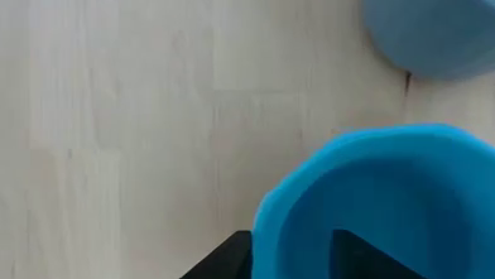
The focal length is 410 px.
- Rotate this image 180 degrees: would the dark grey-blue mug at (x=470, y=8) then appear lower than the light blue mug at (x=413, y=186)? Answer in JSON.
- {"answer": "yes"}
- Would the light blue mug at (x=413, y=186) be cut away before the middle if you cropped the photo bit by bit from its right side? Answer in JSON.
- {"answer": "yes"}
